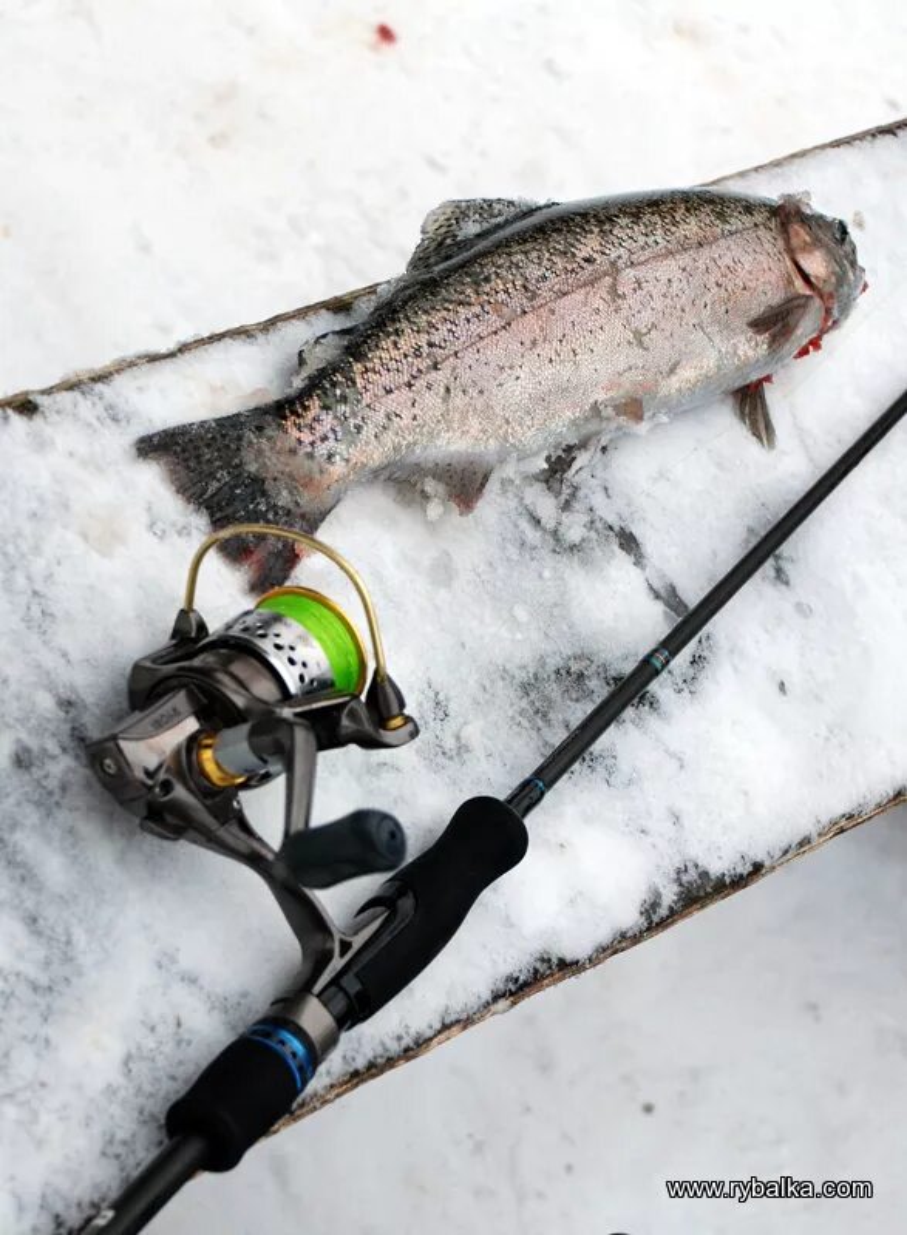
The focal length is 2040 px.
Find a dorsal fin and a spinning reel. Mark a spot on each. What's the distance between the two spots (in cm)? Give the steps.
Dorsal fin: pixel (462, 227), depth ≈ 87.1 cm
Spinning reel: pixel (260, 740), depth ≈ 66.6 cm
Offset across the image ≈ 21.7 cm
Depth offset = 87.1 - 66.6 = 20.5 cm
Straight-line distance = sqrt(offset across the image^2 + depth offset^2) = sqrt(21.7^2 + 20.5^2) = 29.9 cm
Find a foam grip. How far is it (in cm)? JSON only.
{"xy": [431, 902], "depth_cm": 71.3}
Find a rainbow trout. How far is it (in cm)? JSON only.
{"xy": [529, 349], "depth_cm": 82.1}
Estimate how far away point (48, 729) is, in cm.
71.8
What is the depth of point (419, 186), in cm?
113.7
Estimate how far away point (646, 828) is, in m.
0.814
